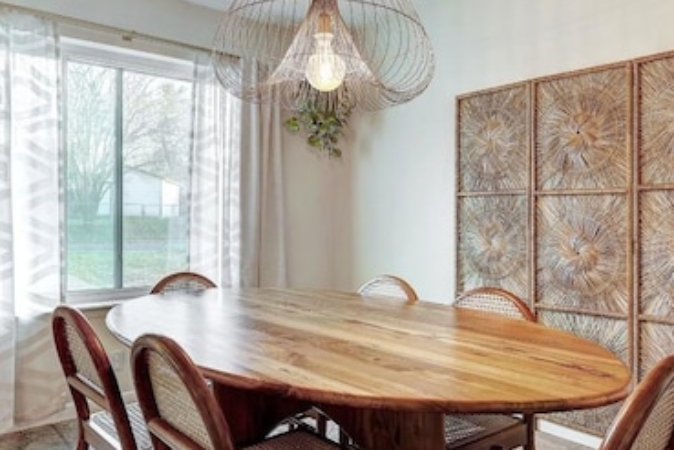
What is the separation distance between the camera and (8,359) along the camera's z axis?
2845mm

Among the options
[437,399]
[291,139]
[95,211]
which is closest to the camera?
[437,399]

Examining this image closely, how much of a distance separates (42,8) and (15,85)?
0.45 metres

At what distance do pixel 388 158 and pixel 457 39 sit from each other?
2.90 ft

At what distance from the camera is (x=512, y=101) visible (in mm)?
3000

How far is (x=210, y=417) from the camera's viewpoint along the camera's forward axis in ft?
3.41

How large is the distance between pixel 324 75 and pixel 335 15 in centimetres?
22

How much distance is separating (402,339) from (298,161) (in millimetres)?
2605

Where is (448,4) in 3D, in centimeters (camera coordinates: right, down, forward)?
(67, -131, 337)

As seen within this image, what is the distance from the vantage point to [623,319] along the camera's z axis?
256cm

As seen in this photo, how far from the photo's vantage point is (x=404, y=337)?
5.19 ft

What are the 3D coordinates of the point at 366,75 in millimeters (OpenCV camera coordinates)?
(105, -520, 1985)

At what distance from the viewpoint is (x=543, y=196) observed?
9.39ft

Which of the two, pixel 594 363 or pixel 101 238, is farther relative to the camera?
pixel 101 238

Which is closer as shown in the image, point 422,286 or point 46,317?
point 46,317

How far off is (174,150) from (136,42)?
647 mm

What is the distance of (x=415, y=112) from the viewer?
359 cm

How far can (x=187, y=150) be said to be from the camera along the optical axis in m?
3.54

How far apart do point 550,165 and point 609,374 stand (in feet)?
5.95

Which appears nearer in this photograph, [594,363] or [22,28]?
[594,363]

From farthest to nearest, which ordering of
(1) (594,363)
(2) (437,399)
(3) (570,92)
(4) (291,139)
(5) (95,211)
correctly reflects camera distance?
(4) (291,139) → (5) (95,211) → (3) (570,92) → (1) (594,363) → (2) (437,399)

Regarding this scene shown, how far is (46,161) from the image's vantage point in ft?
9.79

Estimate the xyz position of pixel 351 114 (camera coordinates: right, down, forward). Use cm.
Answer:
(11, -78, 401)
